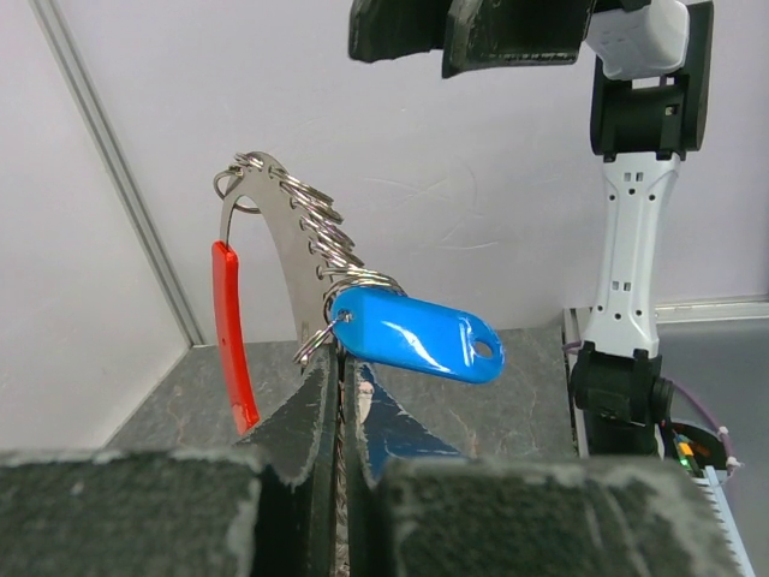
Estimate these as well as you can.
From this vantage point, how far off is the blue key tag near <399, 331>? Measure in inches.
5 inches
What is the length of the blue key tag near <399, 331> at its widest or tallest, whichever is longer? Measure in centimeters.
4 centimeters
